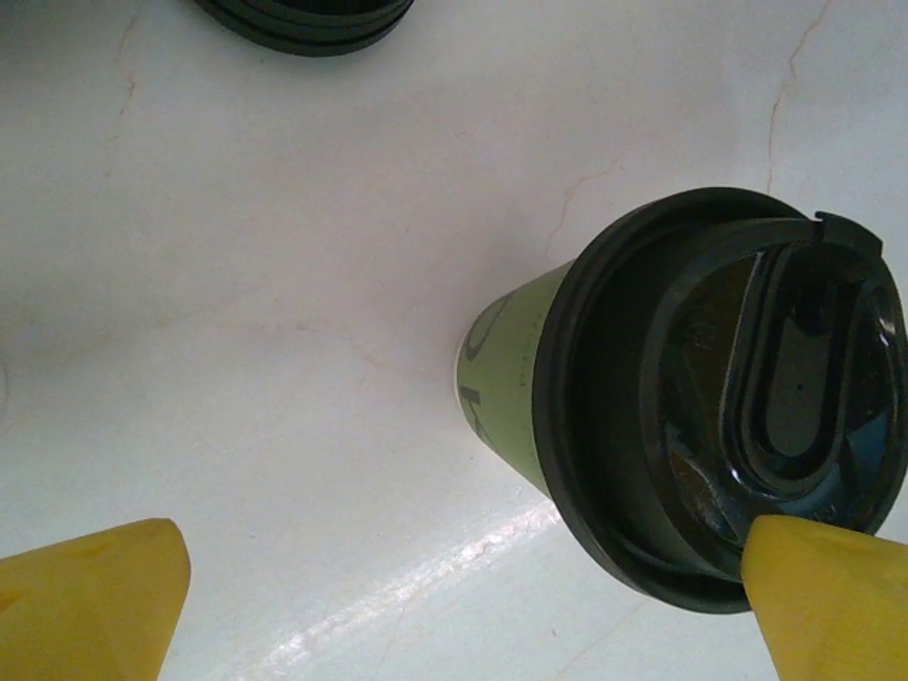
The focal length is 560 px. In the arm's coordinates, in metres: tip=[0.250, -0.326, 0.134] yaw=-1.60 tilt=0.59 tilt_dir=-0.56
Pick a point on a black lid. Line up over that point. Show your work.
Black lid: at (298, 27)
Going straight down, the gripper lands at: (361, 452)
Offset right in the image: about -0.024 m
Offset up in the image: about 0.133 m
Image right, in the arm's axes = (cos(yaw), sin(yaw)) = (cos(-1.60), sin(-1.60)) = (-0.029, -1.000)
Image up, in the arm's axes = (-sin(yaw), cos(yaw)) = (1.000, -0.029)
Move = offset right * image right + offset up * image up = -0.024 * (-0.029, -1.000) + 0.133 * (1.000, -0.029) = (0.134, 0.020) m
Target = tip + move = (0.250, -0.326) + (0.134, 0.020) = (0.384, -0.306) m
Distance to move = sqrt(0.134^2 + 0.020^2) = 0.135 m
Lined up before moving (within 0.02 m)? 0.135 >= 0.02, so no
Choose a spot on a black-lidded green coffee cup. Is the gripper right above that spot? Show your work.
Black-lidded green coffee cup: at (698, 379)
Going straight down, the gripper lands at: (361, 452)
Offset right in the image: about 0.041 m
Offset up in the image: about 0.028 m
Image right, in the arm's axes = (cos(yaw), sin(yaw)) = (cos(-1.60), sin(-1.60)) = (-0.029, -1.000)
Image up, in the arm's axes = (-sin(yaw), cos(yaw)) = (1.000, -0.029)
Move = offset right * image right + offset up * image up = 0.041 * (-0.029, -1.000) + 0.028 * (1.000, -0.029) = (0.027, -0.042) m
Target = tip + move = (0.250, -0.326) + (0.027, -0.042) = (0.277, -0.368) m
Distance to move = sqrt(0.027^2 + (-0.042)^2) = 0.050 m
Lined up (within 0.02 m)? 0.050 >= 0.02, so no
